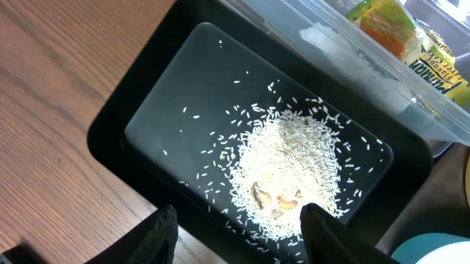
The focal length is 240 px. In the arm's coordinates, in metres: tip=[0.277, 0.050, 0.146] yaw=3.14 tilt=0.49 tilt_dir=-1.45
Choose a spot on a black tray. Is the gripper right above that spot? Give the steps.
Black tray: at (131, 155)
Where the gripper would land: (245, 169)
Offset right in the picture ≈ -0.127 m
Offset up in the picture ≈ 0.014 m
Picture right, in the arm's axes = (cos(yaw), sin(yaw)) = (cos(3.14), sin(3.14)) = (-1.000, 0.002)
Picture up, in the arm's axes = (-sin(yaw), cos(yaw)) = (-0.002, -1.000)
Move = offset right * picture right + offset up * picture up = -0.127 * (-1.000, 0.002) + 0.014 * (-0.002, -1.000) = (0.127, -0.014) m
Goal = tip + move = (0.277, 0.050) + (0.127, -0.014) = (0.404, 0.036) m
Distance to move = sqrt(0.127^2 + (-0.014)^2) = 0.128 m
Lined up (within 0.02 m)? 0.128 >= 0.02, so no
